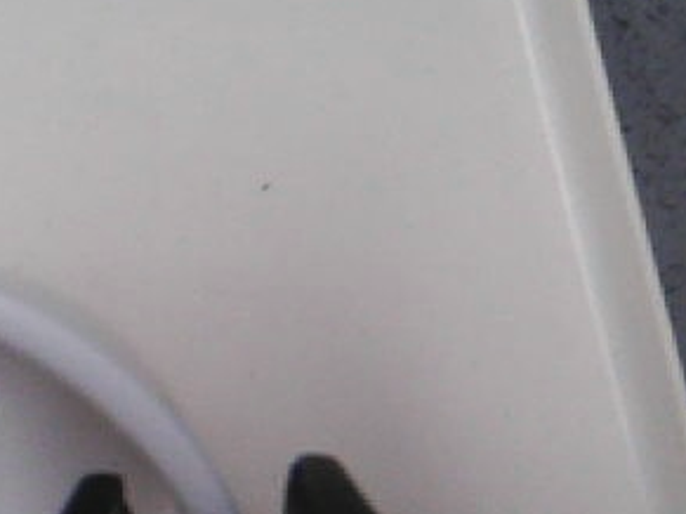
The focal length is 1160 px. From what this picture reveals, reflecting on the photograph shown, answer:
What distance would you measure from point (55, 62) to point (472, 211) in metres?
0.089

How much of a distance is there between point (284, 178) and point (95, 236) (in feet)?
0.128

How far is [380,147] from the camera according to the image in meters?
0.234

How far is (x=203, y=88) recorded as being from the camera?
0.725 ft

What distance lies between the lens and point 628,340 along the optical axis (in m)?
0.246

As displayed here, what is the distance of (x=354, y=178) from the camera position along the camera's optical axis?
23.1 centimetres

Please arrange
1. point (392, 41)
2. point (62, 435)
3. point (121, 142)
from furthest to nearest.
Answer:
1. point (392, 41)
2. point (121, 142)
3. point (62, 435)

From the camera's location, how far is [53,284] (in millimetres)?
206

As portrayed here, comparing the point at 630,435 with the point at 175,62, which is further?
the point at 630,435

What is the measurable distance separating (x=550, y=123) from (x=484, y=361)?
2.04 inches

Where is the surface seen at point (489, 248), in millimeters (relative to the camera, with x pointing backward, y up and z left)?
(-240, 2, -29)

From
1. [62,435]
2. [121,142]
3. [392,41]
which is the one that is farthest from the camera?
[392,41]

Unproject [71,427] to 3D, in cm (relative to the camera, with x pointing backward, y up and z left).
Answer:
(-19.4, -2.9, 4.6)

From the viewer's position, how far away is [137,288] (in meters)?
0.212

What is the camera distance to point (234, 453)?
21.5 centimetres

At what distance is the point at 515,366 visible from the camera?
0.239 meters

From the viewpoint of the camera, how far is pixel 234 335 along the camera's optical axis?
0.715 ft

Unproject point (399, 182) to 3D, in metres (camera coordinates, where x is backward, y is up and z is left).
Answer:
(-0.234, 0.015, -0.011)

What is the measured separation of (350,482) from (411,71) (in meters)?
0.143

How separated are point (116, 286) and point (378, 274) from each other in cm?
5.2

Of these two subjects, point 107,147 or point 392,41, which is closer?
point 107,147

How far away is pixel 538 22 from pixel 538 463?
0.090 m
